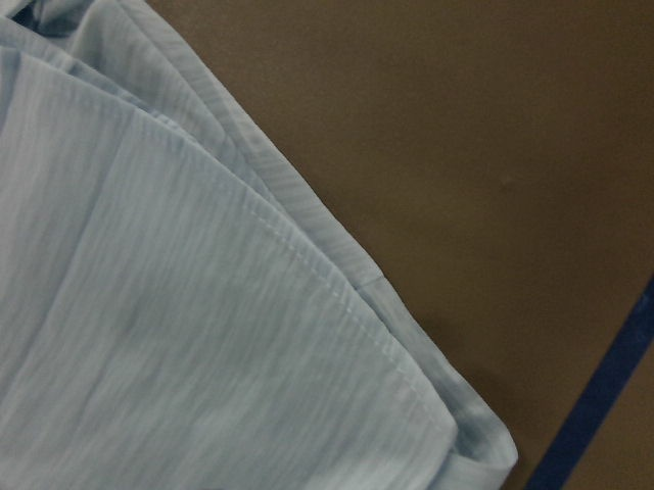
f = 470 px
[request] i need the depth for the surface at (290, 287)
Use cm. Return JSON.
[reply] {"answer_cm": 16.6}
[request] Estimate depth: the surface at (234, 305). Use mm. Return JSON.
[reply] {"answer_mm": 170}
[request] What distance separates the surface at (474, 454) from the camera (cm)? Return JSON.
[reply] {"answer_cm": 15.5}
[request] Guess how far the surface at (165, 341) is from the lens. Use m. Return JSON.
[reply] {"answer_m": 0.174}
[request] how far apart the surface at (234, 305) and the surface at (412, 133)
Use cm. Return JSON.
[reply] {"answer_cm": 8.7}
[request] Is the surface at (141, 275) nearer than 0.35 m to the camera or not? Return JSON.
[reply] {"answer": true}
